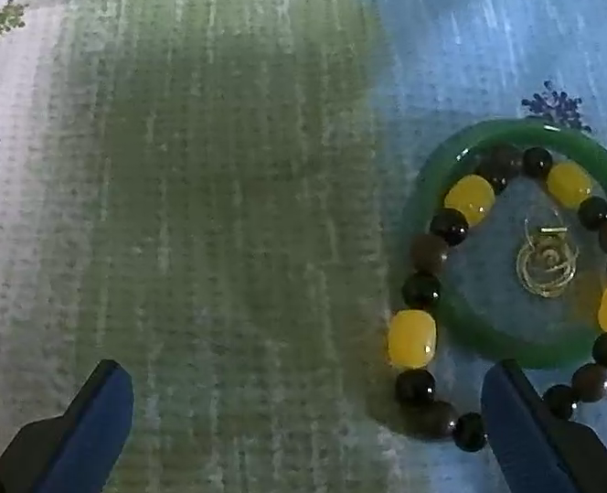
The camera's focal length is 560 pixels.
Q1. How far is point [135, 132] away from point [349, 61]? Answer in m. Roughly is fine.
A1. 0.07 m.

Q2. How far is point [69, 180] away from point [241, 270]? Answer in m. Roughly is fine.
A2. 0.06 m.

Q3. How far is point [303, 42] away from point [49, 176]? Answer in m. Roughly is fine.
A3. 0.09 m.

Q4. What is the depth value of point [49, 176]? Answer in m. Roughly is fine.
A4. 0.15 m.

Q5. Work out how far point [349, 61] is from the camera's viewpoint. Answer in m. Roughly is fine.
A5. 0.17 m.

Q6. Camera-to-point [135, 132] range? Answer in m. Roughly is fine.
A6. 0.16 m.

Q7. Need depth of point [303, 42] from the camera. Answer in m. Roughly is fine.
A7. 0.17 m.

